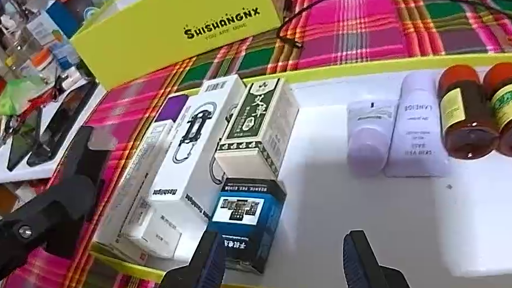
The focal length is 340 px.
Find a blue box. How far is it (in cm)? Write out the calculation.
Location: (248, 208)
Edge pixels: (213, 213), (275, 231)
Apparent size = sqrt((275 - 213)^2 + (231 - 213)^2) = 65 px
True size ≈ 3.8 cm
Distance = focal length * true size / apparent size = 340 * 3.8 / 65 = 19.9 cm
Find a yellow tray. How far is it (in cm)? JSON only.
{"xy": [492, 235], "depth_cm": 15.0}
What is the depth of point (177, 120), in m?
0.252
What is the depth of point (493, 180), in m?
0.168
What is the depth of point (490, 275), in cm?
13.9
